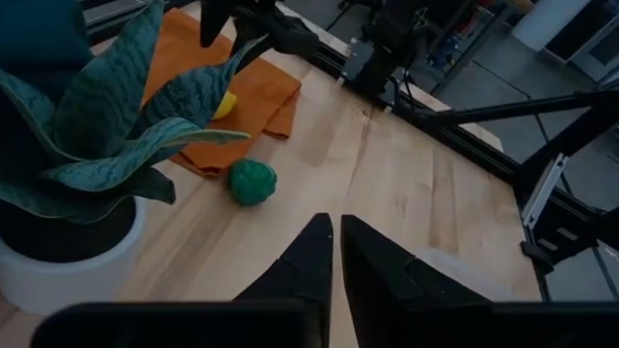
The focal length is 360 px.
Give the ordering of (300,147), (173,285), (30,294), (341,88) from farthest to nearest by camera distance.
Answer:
1. (341,88)
2. (300,147)
3. (173,285)
4. (30,294)

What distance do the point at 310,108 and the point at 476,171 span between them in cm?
35.8

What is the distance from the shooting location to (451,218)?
556 mm

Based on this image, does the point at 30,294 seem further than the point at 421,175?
No

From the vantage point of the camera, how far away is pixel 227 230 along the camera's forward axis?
0.364 metres

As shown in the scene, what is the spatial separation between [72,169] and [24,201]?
0.023m

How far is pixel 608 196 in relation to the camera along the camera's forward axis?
3170 mm

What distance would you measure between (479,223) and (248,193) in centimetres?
40.3

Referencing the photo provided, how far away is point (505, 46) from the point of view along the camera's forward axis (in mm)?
5010

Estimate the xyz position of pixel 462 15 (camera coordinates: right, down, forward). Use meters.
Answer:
(1.431, -1.478, 3.310)

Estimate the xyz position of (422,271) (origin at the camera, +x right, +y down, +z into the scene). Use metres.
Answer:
(0.022, 0.019, 0.068)

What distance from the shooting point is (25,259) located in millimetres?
204

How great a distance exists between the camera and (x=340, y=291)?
0.376m

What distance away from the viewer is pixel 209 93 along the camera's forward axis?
20.1cm

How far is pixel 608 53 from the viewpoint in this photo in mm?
4712

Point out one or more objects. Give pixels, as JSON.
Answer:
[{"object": "yellow lemon", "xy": [222, 105]}]

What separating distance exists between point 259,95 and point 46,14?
357 millimetres

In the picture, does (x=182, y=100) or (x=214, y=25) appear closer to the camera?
(x=182, y=100)
